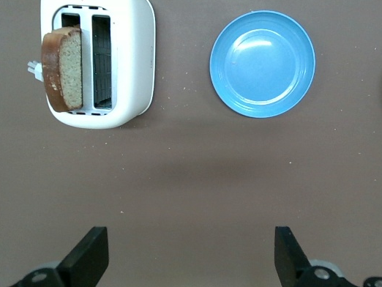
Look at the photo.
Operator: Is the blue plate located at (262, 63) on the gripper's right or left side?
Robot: right
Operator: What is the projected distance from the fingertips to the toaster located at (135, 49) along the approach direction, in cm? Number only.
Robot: 25.4
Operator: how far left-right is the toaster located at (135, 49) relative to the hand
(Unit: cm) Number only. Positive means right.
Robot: -9.7
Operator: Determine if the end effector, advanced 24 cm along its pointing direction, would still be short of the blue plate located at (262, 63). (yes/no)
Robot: yes
